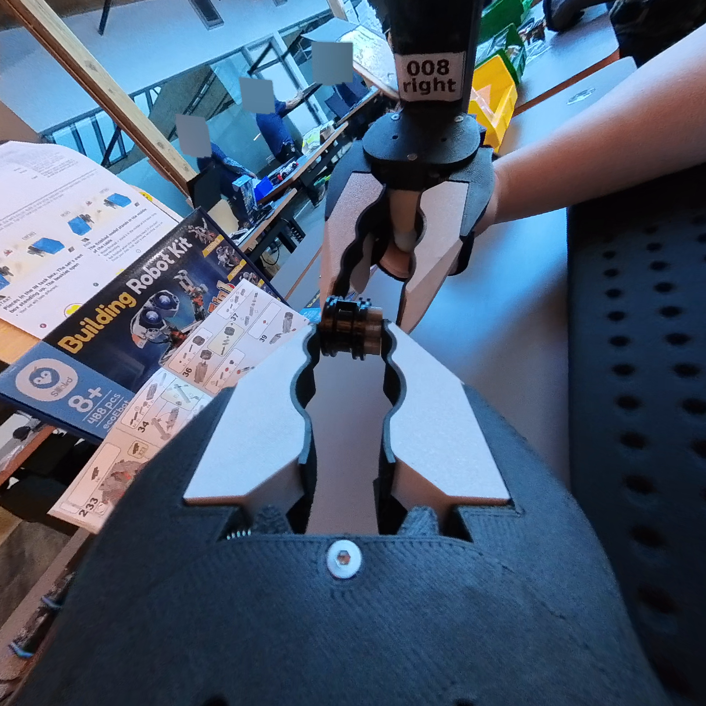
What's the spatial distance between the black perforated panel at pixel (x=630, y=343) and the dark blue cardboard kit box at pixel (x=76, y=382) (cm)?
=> 50.0
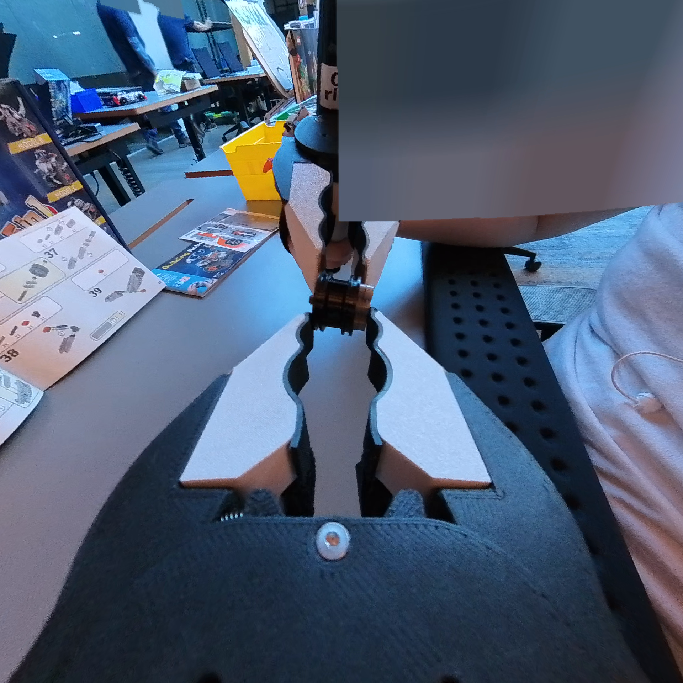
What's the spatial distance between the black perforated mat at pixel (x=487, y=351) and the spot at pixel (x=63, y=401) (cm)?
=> 40.6
